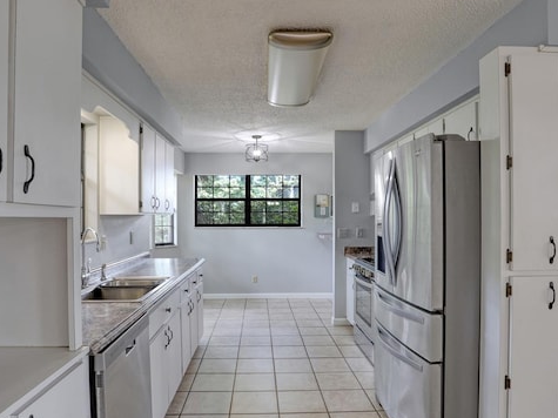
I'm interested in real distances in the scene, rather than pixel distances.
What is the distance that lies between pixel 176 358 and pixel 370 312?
1856mm

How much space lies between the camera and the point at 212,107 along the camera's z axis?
11.5 ft

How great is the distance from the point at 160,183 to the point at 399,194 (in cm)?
226

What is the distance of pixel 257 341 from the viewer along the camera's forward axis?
13.4ft

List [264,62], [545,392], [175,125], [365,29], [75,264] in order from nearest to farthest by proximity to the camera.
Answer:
[75,264]
[545,392]
[365,29]
[264,62]
[175,125]

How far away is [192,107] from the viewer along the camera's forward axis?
351 centimetres

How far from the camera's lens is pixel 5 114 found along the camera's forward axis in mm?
939

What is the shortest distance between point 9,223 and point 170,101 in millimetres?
2312

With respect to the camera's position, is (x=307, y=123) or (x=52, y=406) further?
(x=307, y=123)

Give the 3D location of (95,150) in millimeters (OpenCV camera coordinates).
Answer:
(-1438, -454, 2769)

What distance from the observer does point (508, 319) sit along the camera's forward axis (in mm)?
1731

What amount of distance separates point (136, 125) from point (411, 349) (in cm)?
252

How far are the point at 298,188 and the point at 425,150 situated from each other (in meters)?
4.27

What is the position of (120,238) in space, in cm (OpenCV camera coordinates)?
(-145, 27, 322)

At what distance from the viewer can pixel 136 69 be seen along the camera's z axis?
2477 mm

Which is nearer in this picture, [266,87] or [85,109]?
[85,109]

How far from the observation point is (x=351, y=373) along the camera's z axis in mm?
3226

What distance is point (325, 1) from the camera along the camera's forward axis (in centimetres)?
178

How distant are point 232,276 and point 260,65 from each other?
427cm

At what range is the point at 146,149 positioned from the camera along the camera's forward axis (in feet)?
9.93

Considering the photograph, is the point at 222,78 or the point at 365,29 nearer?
the point at 365,29

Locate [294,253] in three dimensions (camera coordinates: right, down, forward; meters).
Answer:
(0.26, 0.76, 6.18)

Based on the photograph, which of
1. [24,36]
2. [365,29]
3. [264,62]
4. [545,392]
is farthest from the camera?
[264,62]
